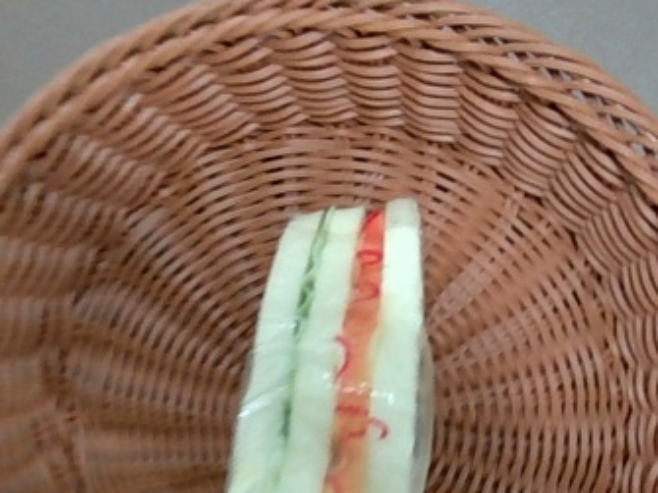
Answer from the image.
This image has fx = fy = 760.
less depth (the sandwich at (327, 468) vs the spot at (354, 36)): sandwich at (327, 468)
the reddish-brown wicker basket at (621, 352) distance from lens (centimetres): 26.4
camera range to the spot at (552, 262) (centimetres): 27.3
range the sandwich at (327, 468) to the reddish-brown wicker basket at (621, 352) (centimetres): 12.8
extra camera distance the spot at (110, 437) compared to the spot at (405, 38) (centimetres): 5.6
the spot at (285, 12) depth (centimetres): 24.1
